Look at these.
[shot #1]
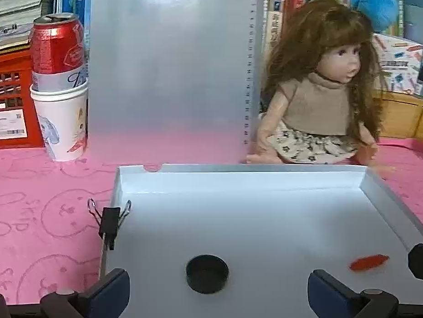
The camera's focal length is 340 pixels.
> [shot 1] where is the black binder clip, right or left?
Left.
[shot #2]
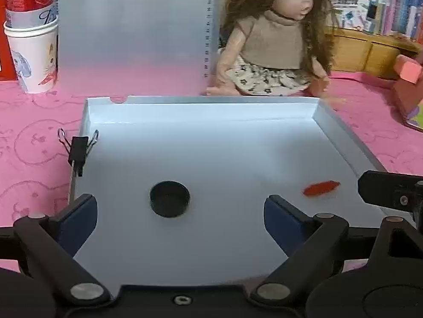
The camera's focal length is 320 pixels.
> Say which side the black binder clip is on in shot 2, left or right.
Left.
